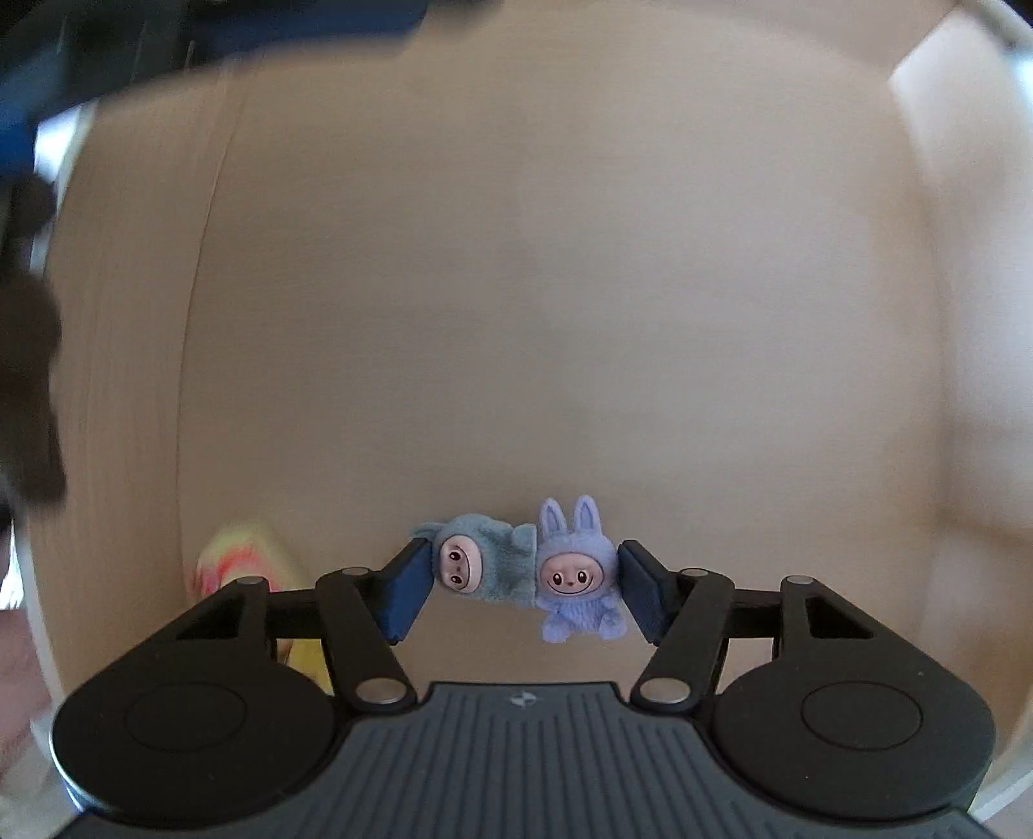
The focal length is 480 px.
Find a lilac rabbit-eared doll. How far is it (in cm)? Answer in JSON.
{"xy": [575, 581], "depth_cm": 11.9}
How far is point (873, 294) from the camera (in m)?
0.152
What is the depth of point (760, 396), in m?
0.168
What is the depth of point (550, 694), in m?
0.059
